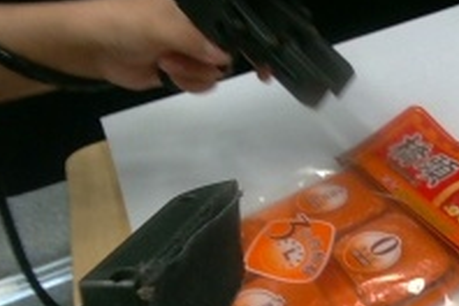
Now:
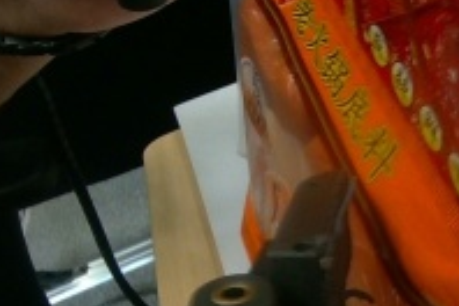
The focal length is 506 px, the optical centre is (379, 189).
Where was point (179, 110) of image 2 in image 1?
[107, 121]
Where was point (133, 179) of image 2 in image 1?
[52, 194]
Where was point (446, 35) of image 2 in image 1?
moved
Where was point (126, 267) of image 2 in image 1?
[38, 286]
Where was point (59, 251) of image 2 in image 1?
out of view
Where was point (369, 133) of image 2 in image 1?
moved
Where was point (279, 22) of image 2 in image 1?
moved
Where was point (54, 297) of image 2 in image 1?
out of view
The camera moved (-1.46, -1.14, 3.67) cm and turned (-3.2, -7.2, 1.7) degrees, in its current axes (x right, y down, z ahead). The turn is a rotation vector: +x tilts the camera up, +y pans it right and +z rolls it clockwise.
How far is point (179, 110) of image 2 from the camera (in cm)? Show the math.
Match in image 1: (107, 121)
Lens distortion: small
Without the rotation = (107, 121) rotated by (3.2, 7.2, -1.7) degrees = (180, 103)
Parallax in y = 103 - 110 = -7 px, too small to triangulate
Estimated depth ≈ 52.9 cm
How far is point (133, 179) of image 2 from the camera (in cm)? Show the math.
Match in image 1: (52, 194)
Lens distortion: small
Without the rotation = (52, 194) rotated by (3.2, 7.2, -1.7) degrees = (136, 174)
Parallax in y = 174 - 179 = -5 px, too small to triangulate
Estimated depth ≈ 158.5 cm
